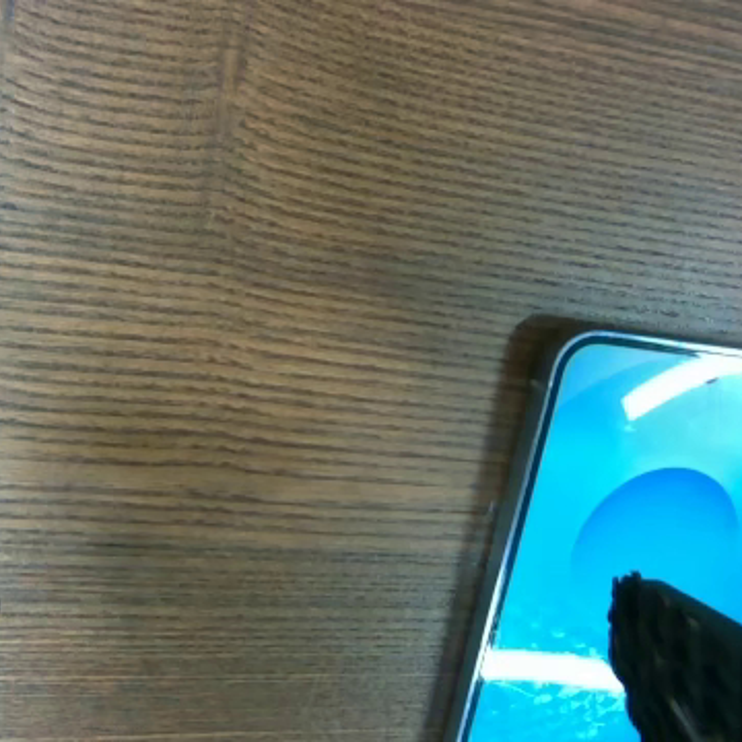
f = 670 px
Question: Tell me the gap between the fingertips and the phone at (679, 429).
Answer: 0.090 m.

